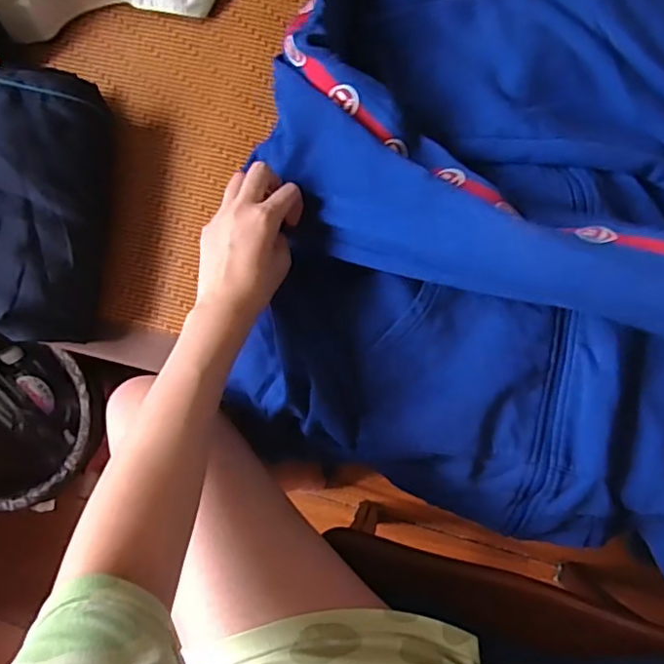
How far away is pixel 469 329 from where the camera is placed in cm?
53.0

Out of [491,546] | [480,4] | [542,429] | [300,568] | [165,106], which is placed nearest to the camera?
[300,568]

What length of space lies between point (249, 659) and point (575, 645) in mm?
332

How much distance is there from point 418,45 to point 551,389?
34.0cm

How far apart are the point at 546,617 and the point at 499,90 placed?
50.6 centimetres

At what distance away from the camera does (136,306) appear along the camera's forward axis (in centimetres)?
58.0

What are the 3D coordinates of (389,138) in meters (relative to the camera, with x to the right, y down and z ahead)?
(0.051, -0.161, 0.512)

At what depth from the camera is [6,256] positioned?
514mm

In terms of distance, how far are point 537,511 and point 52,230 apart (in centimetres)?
51.2

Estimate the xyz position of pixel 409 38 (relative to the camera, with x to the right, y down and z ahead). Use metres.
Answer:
(0.073, -0.264, 0.559)

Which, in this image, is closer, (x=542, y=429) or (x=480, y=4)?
(x=542, y=429)

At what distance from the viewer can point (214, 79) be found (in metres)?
0.623

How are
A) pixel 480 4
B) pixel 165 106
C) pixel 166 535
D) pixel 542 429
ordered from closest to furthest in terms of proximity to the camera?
pixel 166 535 → pixel 542 429 → pixel 480 4 → pixel 165 106

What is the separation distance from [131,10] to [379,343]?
1.440 ft

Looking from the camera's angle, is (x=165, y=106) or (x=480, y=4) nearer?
(x=480, y=4)

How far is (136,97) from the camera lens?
628mm

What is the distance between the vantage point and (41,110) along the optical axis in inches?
21.30

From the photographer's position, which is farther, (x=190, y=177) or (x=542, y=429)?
(x=190, y=177)

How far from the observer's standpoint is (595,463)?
1.584ft

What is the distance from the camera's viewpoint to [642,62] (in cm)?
53.5

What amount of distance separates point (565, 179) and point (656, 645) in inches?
16.78

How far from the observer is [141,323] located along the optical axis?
0.577 metres

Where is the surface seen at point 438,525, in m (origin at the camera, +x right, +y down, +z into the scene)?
(0.185, 0.337, 0.945)
